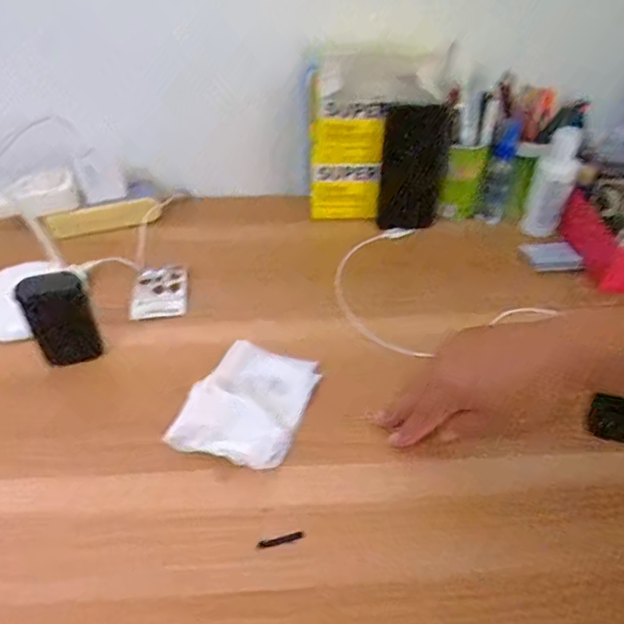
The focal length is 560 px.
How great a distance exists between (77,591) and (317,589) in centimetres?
16.0

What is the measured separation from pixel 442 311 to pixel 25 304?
39.9cm

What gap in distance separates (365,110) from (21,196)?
0.396 metres

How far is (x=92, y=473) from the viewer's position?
43.7 cm

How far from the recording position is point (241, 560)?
389 millimetres

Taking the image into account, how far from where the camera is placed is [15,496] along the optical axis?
1.351ft

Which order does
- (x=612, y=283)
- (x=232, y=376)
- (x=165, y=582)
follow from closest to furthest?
(x=165, y=582) < (x=232, y=376) < (x=612, y=283)

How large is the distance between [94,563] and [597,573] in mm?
348

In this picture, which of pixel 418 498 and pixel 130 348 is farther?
pixel 130 348

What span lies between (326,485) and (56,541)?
0.644 ft

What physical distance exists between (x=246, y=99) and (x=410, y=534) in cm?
52.0

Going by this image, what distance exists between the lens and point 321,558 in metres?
0.391

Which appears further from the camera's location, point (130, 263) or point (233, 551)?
point (130, 263)

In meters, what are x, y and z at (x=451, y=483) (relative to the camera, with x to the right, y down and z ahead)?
(0.109, 0.133, 0.432)

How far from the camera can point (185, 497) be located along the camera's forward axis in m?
0.423

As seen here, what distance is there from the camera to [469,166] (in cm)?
64.3

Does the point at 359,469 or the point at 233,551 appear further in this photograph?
the point at 359,469

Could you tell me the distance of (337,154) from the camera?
64.9cm

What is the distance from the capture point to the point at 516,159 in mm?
636

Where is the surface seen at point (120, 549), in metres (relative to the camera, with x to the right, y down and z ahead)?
(-0.134, 0.166, 0.389)

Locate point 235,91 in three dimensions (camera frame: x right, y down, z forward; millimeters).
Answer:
(-93, -266, 671)

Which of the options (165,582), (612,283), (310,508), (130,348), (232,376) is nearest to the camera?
(165,582)

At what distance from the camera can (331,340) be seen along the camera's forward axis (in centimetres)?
54.6
